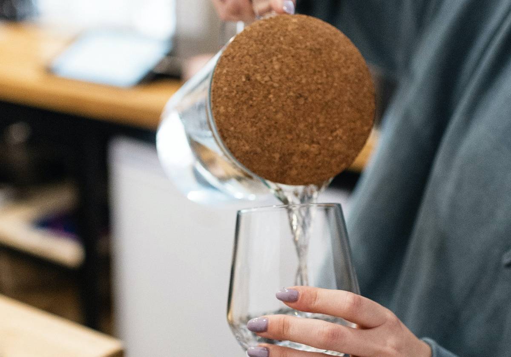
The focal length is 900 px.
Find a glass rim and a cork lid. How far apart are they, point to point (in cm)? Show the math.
Glass rim: at (286, 207), depth: about 55.5 cm
Cork lid: at (293, 99), depth: about 58.5 cm
Gap across the image: about 7.0 cm
Depth gap = 58.5 - 55.5 = 3.0 cm
Total distance = sqrt(gap across the image^2 + depth gap^2) = sqrt(7.0^2 + 3.0^2) = 7.6 cm
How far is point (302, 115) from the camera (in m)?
0.587
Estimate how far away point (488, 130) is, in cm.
71.0
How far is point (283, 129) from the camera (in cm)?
58.6
